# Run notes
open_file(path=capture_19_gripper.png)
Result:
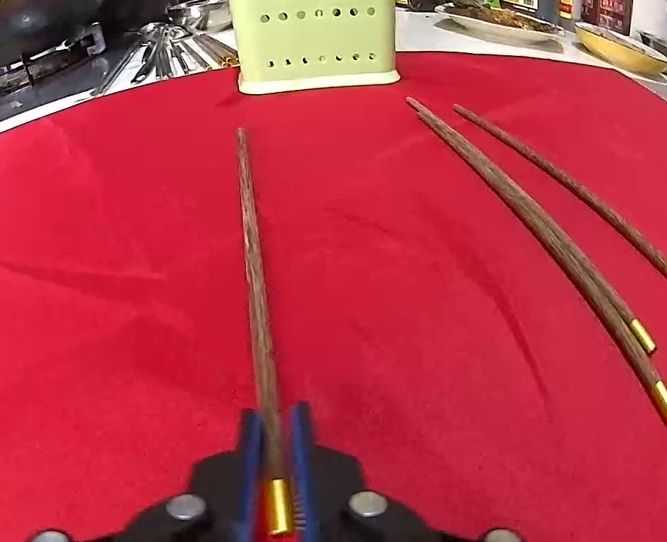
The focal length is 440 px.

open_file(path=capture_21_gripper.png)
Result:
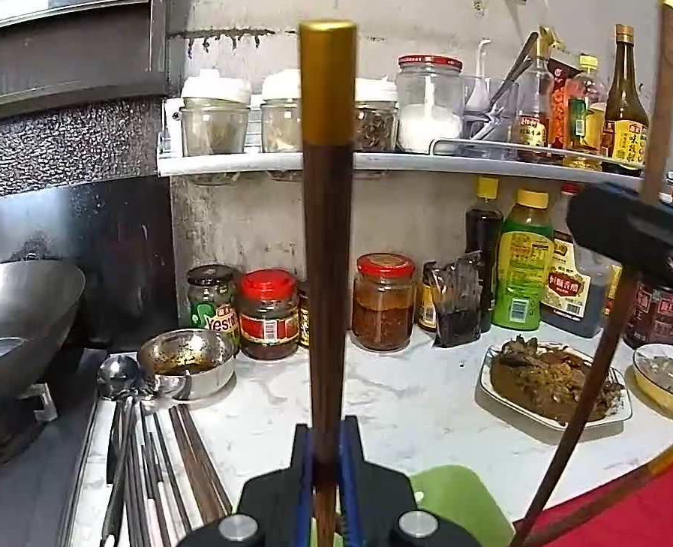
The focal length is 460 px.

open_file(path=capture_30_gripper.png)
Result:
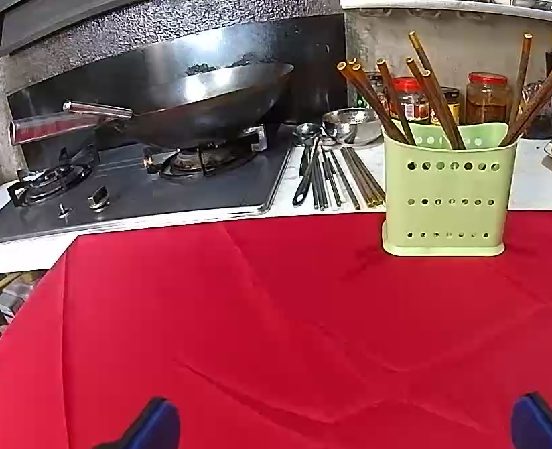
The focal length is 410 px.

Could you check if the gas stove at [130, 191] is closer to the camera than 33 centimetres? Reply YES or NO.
NO.
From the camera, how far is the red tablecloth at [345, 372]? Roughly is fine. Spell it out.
Thirty-one centimetres.
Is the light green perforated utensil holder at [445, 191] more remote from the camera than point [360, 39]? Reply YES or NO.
NO.
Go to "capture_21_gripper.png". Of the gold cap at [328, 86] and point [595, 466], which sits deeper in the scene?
Point [595, 466].
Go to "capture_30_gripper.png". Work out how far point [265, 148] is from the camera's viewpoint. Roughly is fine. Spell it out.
Seventy-seven centimetres.
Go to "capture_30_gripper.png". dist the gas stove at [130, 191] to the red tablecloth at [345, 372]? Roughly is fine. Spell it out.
Fifty-five centimetres.
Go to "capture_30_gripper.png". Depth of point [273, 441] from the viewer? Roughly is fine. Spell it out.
Twenty-seven centimetres.
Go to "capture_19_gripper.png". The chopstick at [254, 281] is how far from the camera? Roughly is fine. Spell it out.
Seventeen centimetres.
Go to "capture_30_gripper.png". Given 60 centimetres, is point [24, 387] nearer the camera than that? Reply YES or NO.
YES.
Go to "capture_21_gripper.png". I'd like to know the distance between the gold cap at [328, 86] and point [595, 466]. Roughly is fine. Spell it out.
Fifty-three centimetres.
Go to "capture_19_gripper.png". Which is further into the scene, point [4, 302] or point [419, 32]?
Point [419, 32].
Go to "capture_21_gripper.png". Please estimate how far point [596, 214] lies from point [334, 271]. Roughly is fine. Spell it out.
Nine centimetres.
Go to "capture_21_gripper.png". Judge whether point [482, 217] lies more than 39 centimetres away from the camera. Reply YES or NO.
YES.
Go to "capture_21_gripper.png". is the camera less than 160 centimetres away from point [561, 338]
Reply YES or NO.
YES.
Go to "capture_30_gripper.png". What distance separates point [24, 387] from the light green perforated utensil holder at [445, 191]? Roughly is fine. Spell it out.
Forty-eight centimetres.
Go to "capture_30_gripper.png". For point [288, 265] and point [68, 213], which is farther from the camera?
Point [68, 213].
